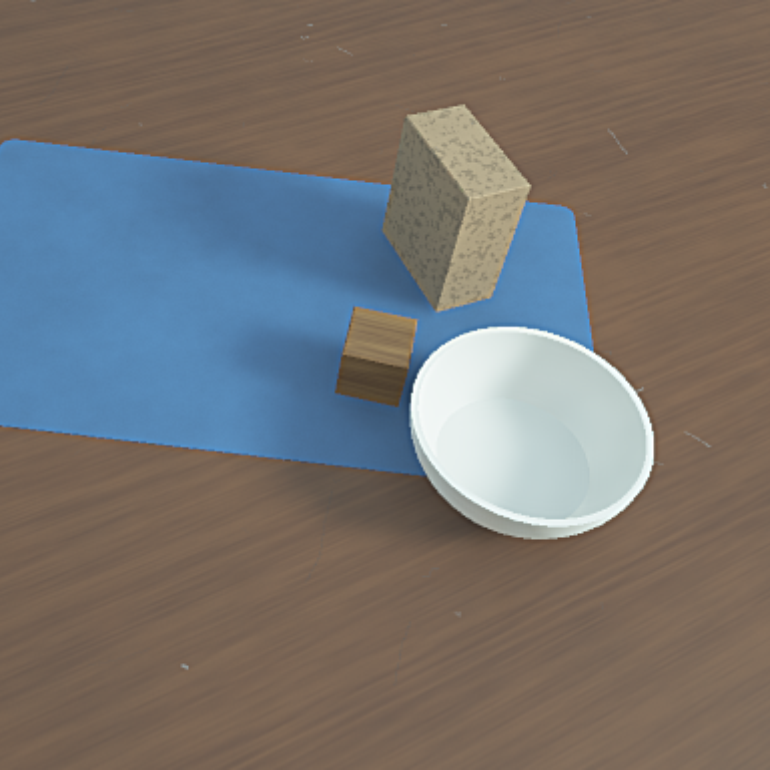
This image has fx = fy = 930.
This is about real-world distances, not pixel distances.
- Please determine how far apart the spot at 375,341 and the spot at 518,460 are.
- 0.09 meters
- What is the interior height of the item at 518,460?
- 0.04 meters
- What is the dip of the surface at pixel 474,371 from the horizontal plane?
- 62°
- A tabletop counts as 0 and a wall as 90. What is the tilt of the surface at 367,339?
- 0°
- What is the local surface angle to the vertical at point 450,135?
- 90°
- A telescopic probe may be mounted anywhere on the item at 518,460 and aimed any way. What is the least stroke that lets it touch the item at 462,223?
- 0.05 meters
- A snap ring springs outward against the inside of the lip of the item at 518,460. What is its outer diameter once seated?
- 0.11 meters
